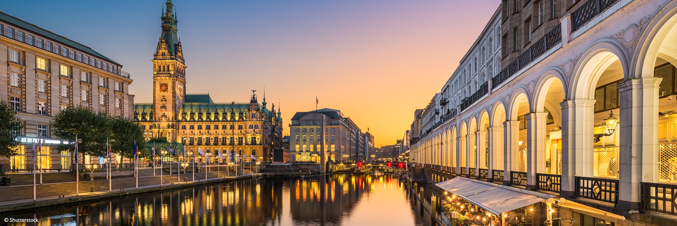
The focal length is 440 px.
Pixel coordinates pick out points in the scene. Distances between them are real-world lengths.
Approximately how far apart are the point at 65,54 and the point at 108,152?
25.5m

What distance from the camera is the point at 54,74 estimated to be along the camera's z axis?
68188 millimetres

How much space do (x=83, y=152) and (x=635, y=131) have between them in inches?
2520

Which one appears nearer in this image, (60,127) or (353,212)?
(353,212)

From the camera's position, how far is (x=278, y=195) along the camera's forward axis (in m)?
62.0

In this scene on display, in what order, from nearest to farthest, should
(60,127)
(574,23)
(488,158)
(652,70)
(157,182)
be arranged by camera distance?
(652,70) < (574,23) < (488,158) < (60,127) < (157,182)

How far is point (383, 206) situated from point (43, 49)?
2198 inches

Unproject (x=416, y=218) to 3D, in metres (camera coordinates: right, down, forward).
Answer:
(6.56, 8.90, 36.81)

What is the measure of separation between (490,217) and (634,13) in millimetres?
13639

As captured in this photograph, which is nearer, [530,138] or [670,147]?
[670,147]

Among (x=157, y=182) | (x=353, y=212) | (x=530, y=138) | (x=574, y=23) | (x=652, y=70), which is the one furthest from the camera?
(x=157, y=182)

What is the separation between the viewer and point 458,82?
6469cm

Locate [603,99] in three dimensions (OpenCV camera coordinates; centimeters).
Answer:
(1461, -72, 2414)

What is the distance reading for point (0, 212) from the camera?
117 feet

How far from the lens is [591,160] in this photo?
16984mm

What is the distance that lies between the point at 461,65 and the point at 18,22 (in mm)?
64760

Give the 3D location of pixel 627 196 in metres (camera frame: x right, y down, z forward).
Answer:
(8.57, 2.47, 12.95)

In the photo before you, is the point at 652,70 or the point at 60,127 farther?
the point at 60,127

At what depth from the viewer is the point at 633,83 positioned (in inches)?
493

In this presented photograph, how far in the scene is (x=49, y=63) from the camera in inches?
2665

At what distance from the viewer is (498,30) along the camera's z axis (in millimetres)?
41531

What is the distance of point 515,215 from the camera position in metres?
23.7

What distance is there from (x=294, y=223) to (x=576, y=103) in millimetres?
24226
